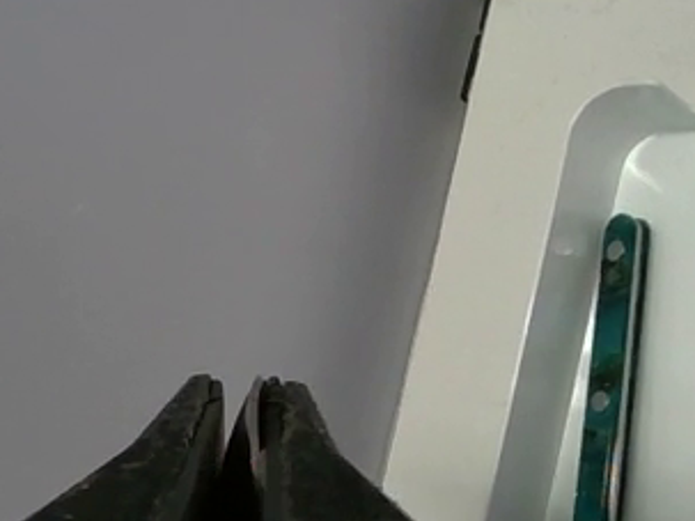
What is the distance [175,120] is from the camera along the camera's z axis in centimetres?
28.9

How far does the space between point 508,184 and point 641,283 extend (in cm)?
6.4

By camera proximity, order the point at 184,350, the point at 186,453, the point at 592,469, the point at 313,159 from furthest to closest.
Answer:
the point at 313,159, the point at 184,350, the point at 592,469, the point at 186,453

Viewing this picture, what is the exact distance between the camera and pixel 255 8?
311 millimetres

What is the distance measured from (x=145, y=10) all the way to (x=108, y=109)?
3.4 centimetres

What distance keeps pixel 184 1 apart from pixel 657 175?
158mm

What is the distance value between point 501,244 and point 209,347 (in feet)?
0.350

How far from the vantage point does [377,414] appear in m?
0.358

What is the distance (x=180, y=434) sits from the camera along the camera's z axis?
112 millimetres

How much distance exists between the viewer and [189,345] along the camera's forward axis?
0.300 meters

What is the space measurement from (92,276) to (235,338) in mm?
64

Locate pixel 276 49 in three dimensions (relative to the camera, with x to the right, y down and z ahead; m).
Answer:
(-0.025, -0.074, 0.320)

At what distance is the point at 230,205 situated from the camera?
1.015ft

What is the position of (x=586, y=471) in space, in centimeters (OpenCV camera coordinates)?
(7.0, 6.3, 26.9)

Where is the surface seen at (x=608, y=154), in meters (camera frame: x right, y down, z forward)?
(0.080, -0.032, 0.286)

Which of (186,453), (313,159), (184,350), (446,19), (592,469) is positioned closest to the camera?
(186,453)

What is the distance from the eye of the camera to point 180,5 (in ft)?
0.942

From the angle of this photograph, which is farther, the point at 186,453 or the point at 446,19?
the point at 446,19

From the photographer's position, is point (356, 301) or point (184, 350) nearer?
point (184, 350)

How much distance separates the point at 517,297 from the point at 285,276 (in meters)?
0.083

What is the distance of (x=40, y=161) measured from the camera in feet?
0.834

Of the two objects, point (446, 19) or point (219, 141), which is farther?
point (446, 19)

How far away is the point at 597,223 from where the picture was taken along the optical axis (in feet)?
0.946
